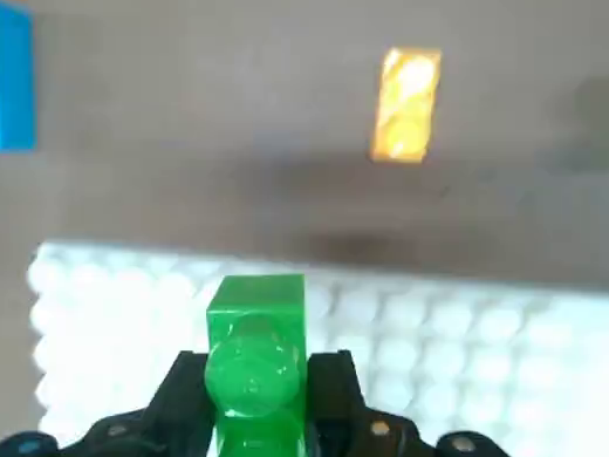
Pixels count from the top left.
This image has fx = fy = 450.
est. distance the orange block at (408, 103) to the green block at (258, 383):
19.8 centimetres
estimated depth of the spot at pixel (227, 212):
33.4 centimetres
closer: the spot at pixel (422, 260) or the green block at (258, 383):
the green block at (258, 383)
